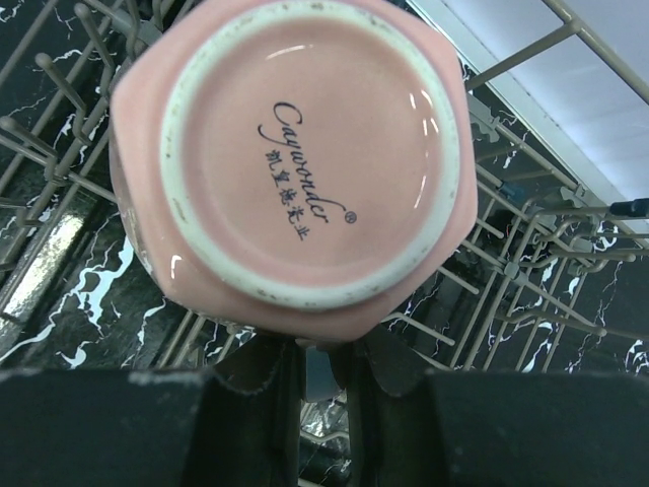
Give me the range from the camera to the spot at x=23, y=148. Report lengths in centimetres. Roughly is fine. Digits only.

23

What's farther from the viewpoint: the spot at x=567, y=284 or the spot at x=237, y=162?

spot at x=567, y=284

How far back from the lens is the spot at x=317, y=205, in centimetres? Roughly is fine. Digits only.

8

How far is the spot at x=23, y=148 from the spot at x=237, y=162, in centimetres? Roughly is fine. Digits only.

23

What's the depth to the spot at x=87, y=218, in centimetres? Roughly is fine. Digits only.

25

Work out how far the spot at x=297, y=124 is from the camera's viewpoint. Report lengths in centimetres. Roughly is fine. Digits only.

8

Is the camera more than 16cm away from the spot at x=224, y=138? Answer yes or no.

No.

